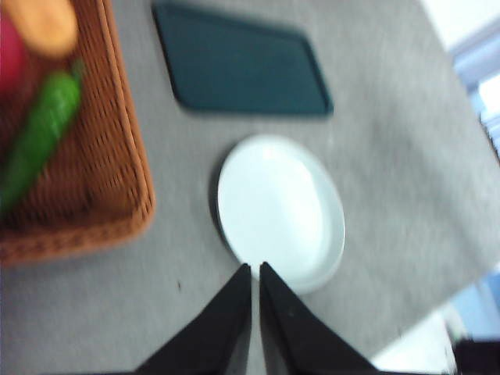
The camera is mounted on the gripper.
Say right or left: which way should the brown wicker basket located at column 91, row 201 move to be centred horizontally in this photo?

right

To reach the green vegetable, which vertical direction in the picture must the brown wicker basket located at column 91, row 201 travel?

up

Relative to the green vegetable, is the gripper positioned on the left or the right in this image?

right

